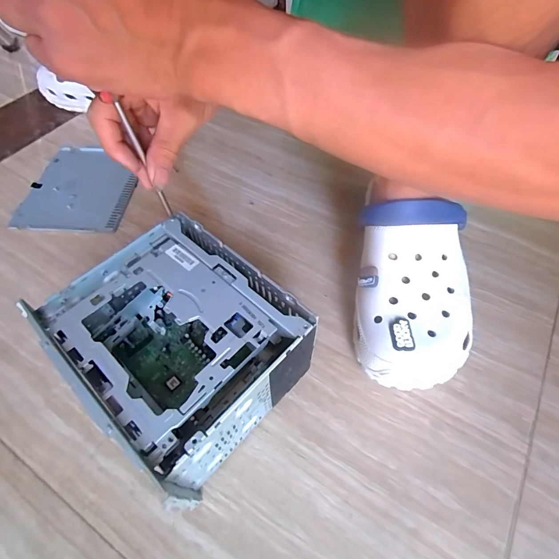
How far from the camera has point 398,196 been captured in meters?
0.32

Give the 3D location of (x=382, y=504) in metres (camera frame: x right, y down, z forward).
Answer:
(0.085, 0.185, 0.286)

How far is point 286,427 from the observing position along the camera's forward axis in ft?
1.07

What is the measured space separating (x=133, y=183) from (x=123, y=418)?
15.35 inches

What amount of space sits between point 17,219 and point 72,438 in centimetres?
32.6

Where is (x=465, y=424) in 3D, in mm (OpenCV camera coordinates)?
(174, 136, 325)

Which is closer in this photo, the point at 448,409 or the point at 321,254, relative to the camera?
the point at 448,409

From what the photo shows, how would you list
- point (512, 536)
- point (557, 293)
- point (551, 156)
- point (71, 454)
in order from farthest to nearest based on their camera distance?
point (557, 293)
point (71, 454)
point (512, 536)
point (551, 156)

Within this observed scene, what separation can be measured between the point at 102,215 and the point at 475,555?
548 millimetres

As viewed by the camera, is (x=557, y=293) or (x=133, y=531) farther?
(x=557, y=293)

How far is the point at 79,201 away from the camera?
0.51 meters

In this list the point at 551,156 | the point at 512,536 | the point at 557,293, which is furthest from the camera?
the point at 557,293

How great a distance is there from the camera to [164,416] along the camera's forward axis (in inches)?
9.29

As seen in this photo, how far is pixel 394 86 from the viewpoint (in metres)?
0.16

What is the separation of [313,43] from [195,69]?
0.07 m

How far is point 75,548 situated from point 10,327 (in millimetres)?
241

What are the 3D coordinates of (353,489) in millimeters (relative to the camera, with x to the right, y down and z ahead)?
(62, 176, 292)

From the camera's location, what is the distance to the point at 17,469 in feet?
1.02

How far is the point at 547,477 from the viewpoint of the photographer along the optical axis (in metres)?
0.30

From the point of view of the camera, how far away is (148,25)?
0.18 m

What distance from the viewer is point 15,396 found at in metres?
0.35

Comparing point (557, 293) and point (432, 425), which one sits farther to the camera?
point (557, 293)

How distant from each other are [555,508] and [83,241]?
57.0 centimetres
